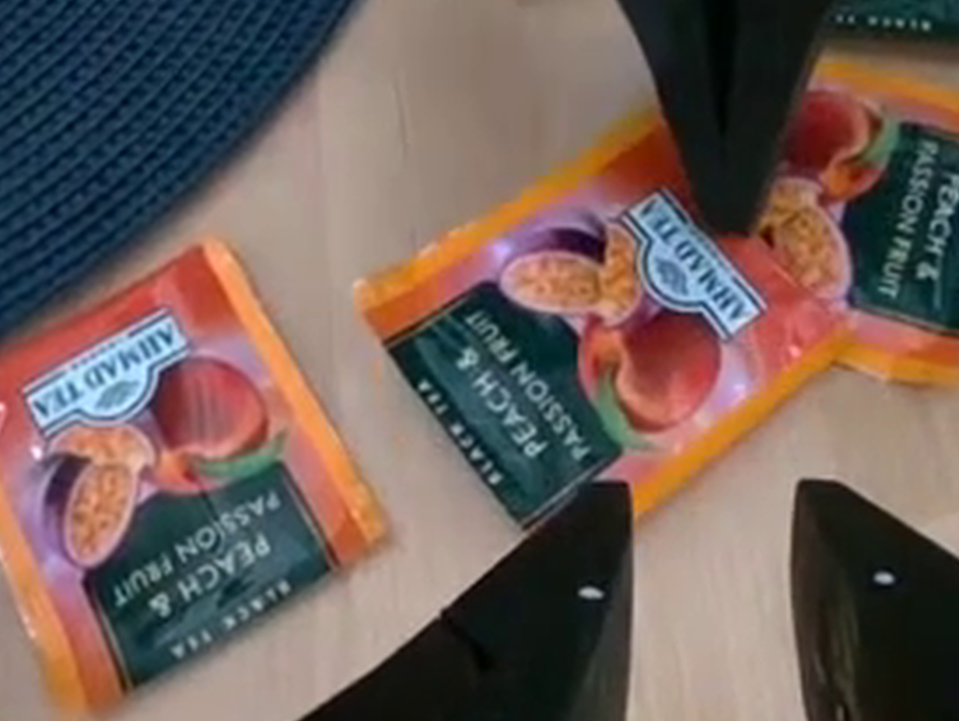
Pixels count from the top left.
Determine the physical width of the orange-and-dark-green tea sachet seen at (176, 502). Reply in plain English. 6.4 cm wide.
